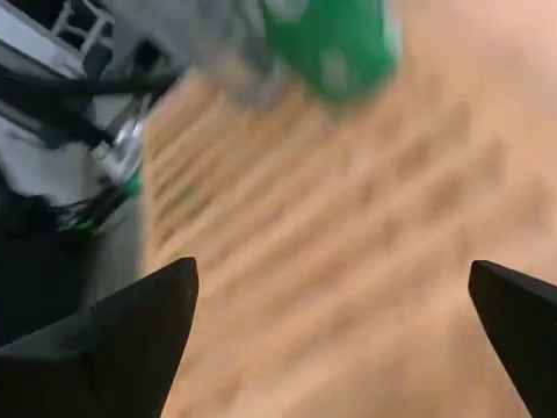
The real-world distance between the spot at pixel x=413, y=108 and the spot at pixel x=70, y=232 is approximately 80.3 cm.
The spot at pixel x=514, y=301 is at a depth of 8.3 cm.
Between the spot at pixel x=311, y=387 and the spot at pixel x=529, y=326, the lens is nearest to the spot at pixel x=529, y=326.
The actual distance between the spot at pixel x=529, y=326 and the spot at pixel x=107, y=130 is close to 72.4 cm.
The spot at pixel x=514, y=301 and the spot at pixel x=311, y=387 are 10.8 cm apart.
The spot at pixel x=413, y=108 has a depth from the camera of 19.9 cm.
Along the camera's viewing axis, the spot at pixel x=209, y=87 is 36.2 cm out.
